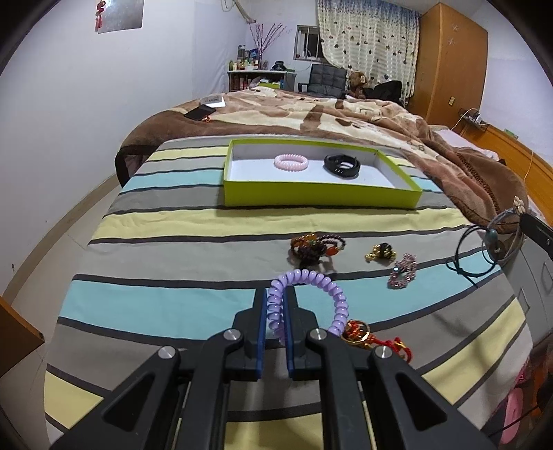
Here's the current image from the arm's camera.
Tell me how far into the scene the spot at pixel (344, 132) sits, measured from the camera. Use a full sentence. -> The spot at pixel (344, 132) lies at roughly 75.3 cm from the camera.
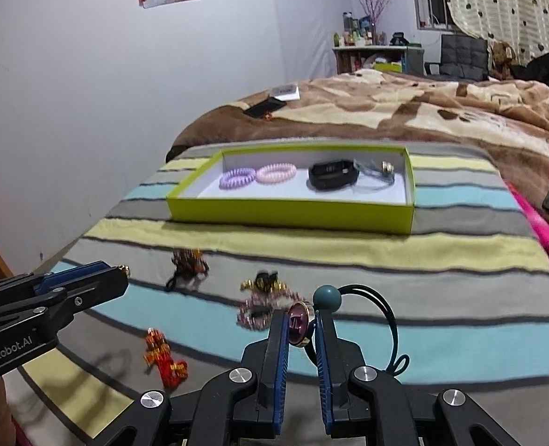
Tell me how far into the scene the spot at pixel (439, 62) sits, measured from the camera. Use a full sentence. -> The spot at pixel (439, 62) lies at roughly 199.2 cm from the camera.
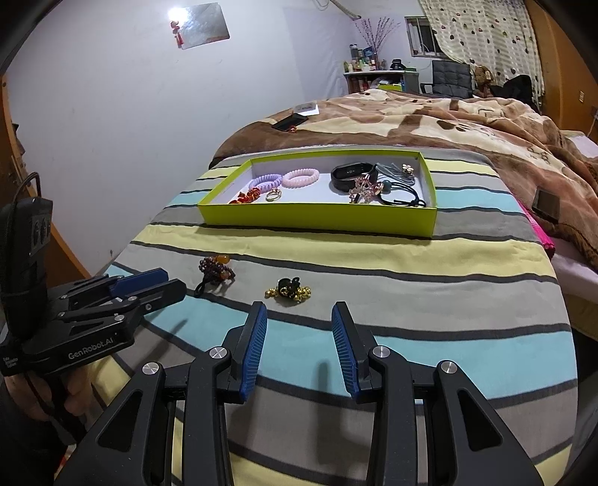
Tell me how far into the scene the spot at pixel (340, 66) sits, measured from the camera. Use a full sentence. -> The spot at pixel (340, 66) lies at roughly 189.4 cm from the camera.
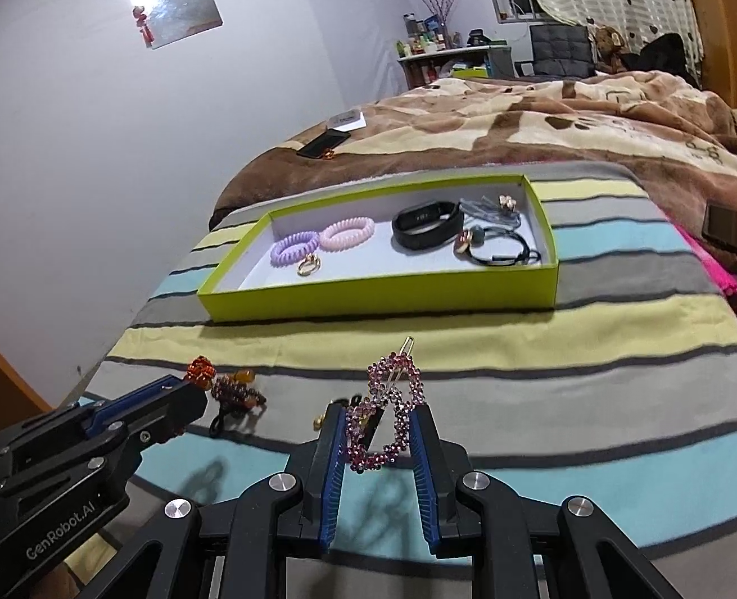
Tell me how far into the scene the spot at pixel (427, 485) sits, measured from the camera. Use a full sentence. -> The spot at pixel (427, 485) lies at roughly 7.3 cm from the camera.
